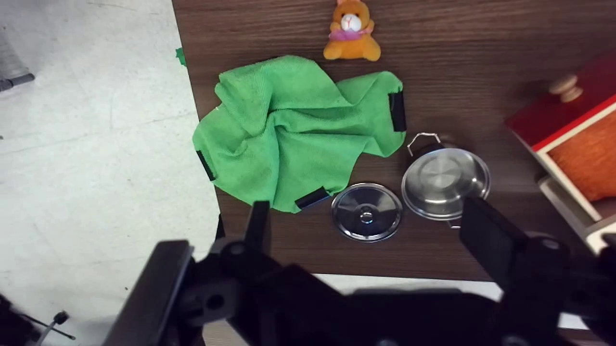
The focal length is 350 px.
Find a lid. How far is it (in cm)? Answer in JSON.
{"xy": [367, 204], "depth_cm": 48.2}
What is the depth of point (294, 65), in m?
0.39
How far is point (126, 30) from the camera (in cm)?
110.7
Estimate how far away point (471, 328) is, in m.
0.09
